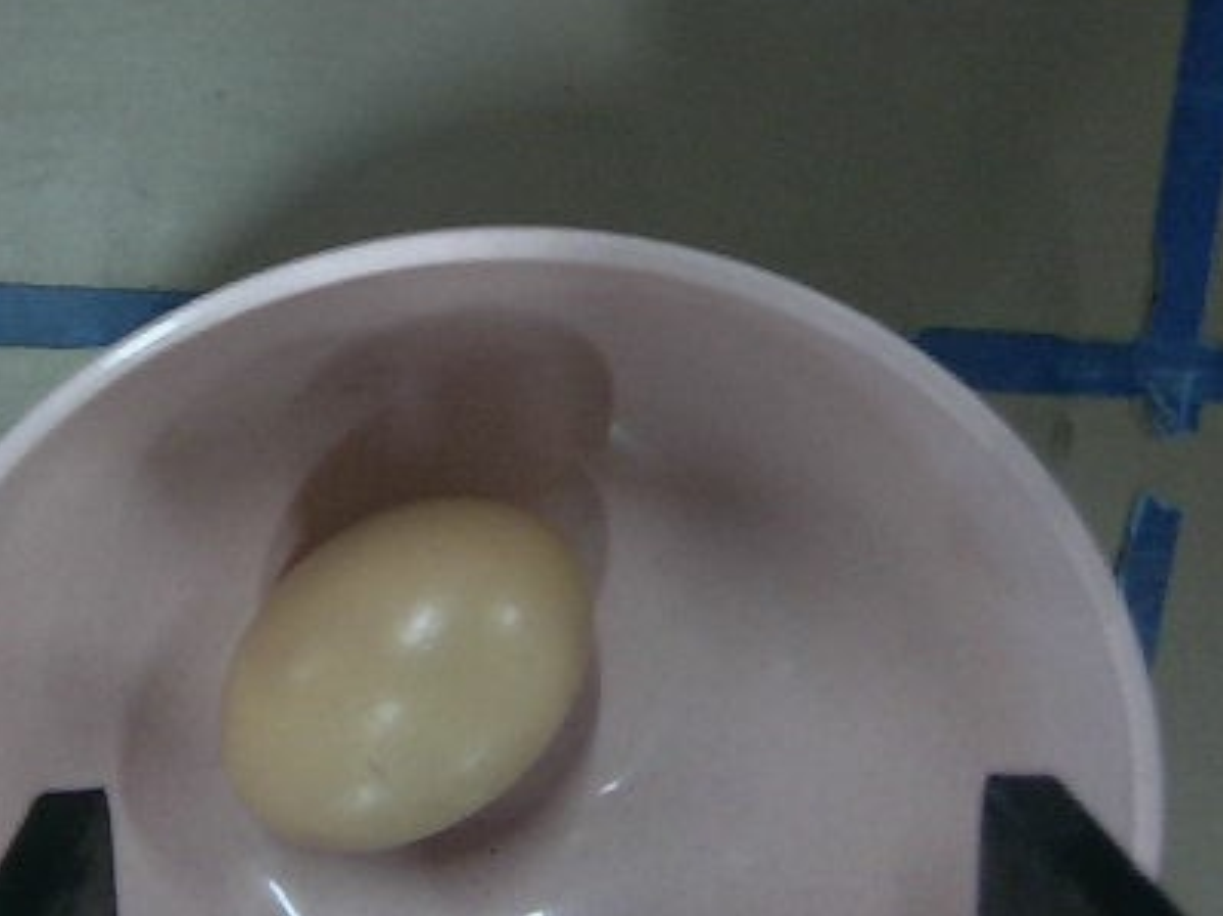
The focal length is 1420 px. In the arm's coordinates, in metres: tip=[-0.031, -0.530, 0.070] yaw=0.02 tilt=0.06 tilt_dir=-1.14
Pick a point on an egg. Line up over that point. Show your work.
Egg: at (406, 672)
Going straight down, the gripper lands at: (513, 701)
Error right in the image: about -0.015 m
Error up in the image: about 0.005 m
Image right, in the arm's axes = (cos(yaw), sin(yaw)) = (cos(0.02), sin(0.02)) = (1.000, 0.020)
Image up, in the arm's axes = (-sin(yaw), cos(yaw)) = (-0.020, 1.000)
Move = error right * image right + error up * image up = -0.015 * (1.000, 0.020) + 0.005 * (-0.020, 1.000) = (-0.015, 0.005) m
Goal = tip + move = (-0.031, -0.530) + (-0.015, 0.005) = (-0.046, -0.525) m
Length of the move = sqrt((-0.015)^2 + 0.005^2) = 0.016 m
Already lined up (within 0.02 m)? 0.016 < 0.02, so yes
